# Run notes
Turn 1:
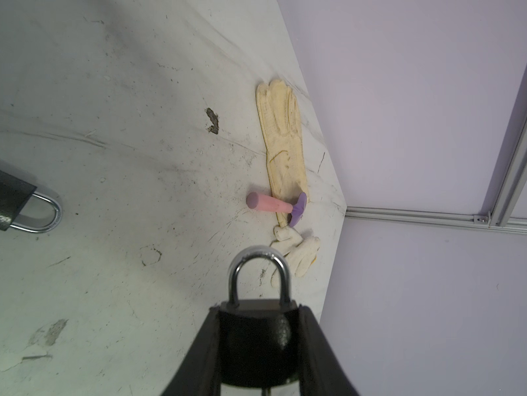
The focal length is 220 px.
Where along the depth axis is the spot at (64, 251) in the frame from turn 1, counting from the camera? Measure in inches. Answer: 6.9 inches
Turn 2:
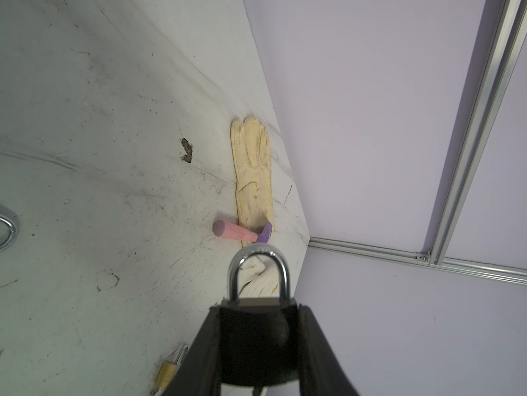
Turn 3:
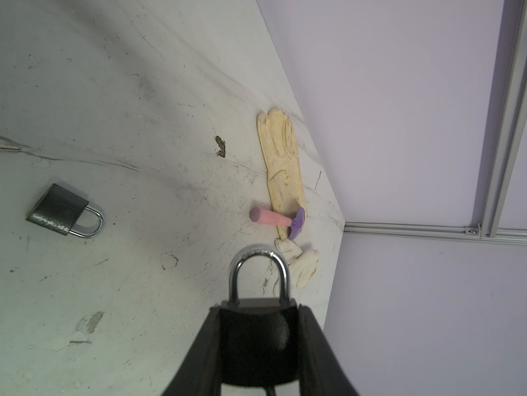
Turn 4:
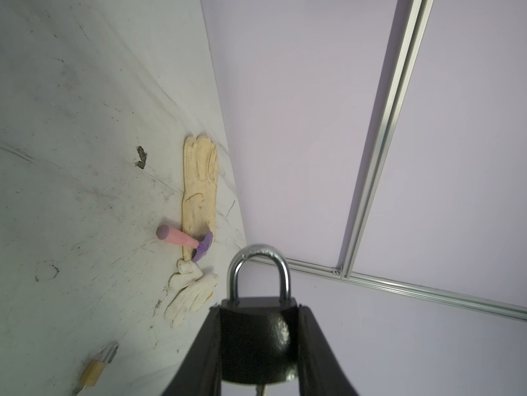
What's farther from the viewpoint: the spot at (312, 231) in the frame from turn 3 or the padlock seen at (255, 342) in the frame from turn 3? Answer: The spot at (312, 231) in the frame from turn 3
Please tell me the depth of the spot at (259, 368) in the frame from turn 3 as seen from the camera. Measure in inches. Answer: 3.6 inches
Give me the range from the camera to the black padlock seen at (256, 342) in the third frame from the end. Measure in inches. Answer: 3.5 inches
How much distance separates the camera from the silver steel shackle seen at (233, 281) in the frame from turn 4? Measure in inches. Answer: 3.9 inches
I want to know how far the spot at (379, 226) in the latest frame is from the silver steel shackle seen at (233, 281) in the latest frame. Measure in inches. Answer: 26.2 inches
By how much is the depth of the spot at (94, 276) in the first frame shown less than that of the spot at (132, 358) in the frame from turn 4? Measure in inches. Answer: 6.8 inches
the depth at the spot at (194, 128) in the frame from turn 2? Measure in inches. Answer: 12.4 inches
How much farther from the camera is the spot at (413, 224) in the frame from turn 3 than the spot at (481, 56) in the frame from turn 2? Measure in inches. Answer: 15.6 inches
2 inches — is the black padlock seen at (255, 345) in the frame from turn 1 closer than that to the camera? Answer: No
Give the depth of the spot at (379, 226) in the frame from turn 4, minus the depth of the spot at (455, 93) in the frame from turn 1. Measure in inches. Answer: 9.2 inches
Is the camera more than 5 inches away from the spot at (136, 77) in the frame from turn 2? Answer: Yes
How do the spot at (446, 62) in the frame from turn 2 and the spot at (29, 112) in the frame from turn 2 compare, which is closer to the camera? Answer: The spot at (29, 112) in the frame from turn 2
